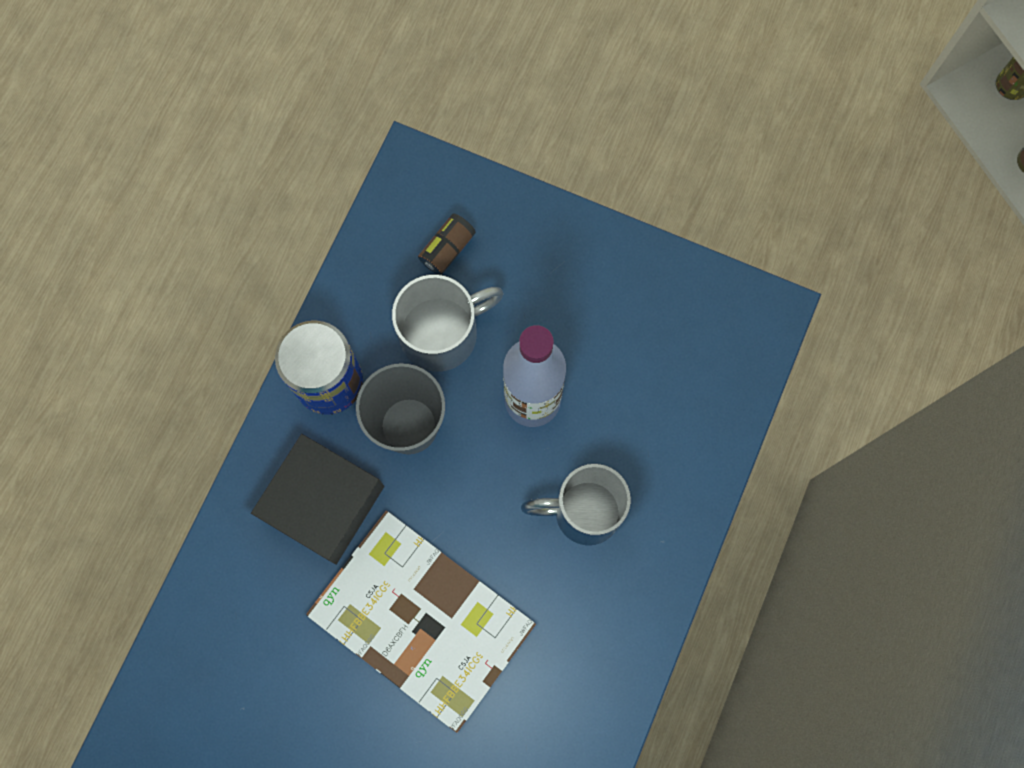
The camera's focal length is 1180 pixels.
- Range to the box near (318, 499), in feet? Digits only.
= 3.9
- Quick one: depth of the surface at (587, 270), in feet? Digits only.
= 4.2
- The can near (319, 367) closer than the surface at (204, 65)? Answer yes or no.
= Yes
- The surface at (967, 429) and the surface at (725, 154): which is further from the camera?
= surface at (725, 154)
